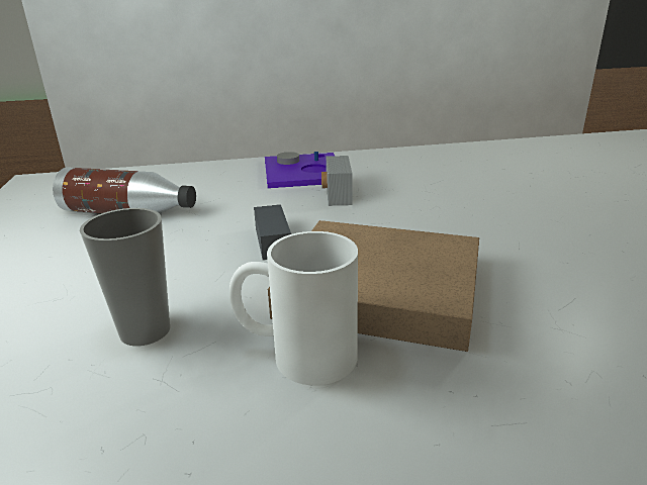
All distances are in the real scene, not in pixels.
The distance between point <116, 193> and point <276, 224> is 239 mm.
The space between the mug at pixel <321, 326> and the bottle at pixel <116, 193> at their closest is 296 mm.
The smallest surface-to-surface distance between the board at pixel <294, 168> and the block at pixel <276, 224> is 145 mm.
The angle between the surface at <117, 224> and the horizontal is 85°.
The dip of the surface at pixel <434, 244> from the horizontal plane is 0°.
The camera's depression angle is 27°.
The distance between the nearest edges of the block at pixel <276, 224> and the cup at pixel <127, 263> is 139 mm.
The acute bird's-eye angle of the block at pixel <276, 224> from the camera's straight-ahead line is 11°.
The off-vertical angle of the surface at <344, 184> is 0°.
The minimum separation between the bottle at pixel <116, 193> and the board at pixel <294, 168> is 131 mm.
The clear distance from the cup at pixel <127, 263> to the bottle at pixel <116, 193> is 220 mm.
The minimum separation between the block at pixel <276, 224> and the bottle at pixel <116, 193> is 97 mm.
